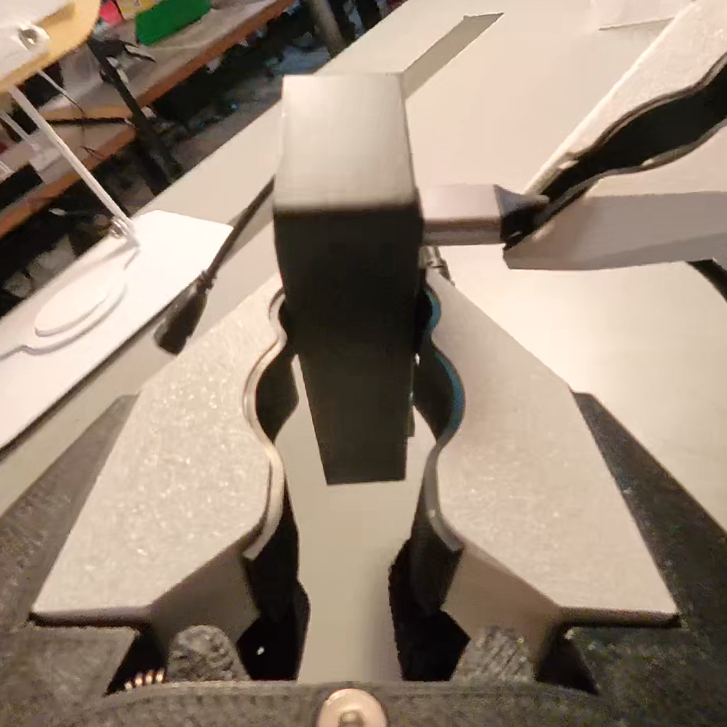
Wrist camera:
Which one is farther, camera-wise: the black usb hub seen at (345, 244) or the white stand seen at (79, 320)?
the white stand
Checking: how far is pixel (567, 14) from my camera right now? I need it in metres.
0.465 m
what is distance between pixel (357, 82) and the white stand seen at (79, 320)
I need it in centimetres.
34.9 cm
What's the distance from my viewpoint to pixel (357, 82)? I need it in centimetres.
11.2 cm
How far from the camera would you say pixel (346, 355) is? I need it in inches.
4.7 in
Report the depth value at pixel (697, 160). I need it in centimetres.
11.3 cm
